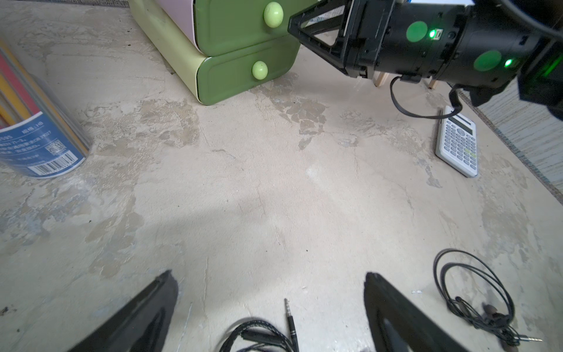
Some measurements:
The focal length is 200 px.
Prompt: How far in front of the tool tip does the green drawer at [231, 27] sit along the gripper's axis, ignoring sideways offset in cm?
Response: 19.0

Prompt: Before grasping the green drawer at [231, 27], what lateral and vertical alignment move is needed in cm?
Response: 4.3 left, 12.1 up

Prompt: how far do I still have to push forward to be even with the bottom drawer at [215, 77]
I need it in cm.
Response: 21.6

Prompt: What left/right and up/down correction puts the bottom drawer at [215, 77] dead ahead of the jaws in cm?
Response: 7.3 left, 7.3 up

